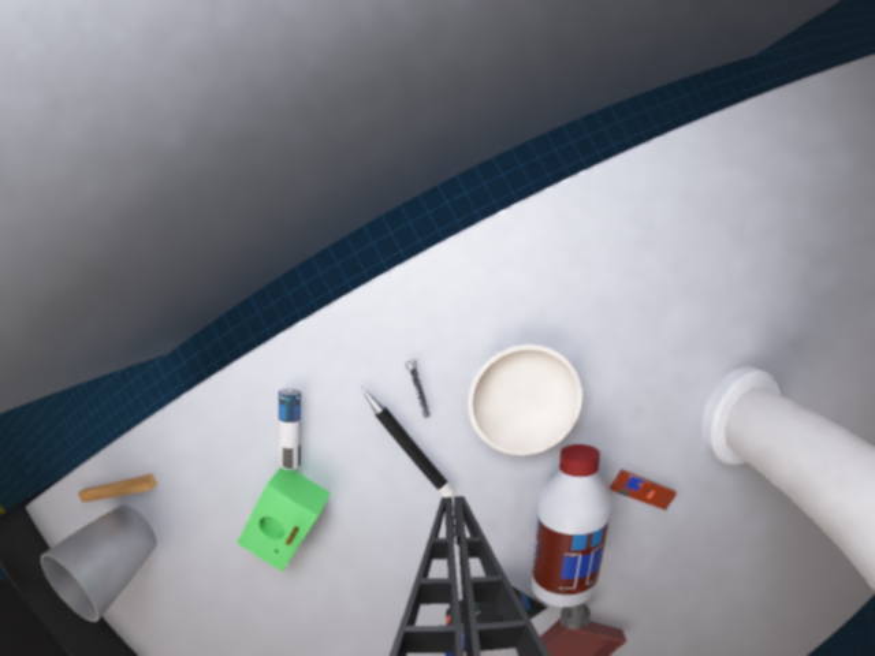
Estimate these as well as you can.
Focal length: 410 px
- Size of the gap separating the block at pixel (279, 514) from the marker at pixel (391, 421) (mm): 81
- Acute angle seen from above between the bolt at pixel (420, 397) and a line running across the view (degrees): 74
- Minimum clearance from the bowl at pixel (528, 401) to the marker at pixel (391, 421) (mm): 50
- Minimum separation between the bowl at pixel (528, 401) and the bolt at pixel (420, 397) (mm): 33
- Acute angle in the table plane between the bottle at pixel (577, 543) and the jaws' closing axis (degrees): 87
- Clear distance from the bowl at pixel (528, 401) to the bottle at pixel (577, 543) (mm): 7
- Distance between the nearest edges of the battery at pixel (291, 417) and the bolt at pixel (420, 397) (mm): 85
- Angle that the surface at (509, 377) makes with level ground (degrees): 2
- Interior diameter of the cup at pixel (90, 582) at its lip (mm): 80
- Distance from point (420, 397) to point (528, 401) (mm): 82
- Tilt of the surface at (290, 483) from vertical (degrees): 0
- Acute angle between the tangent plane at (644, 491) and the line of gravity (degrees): 90
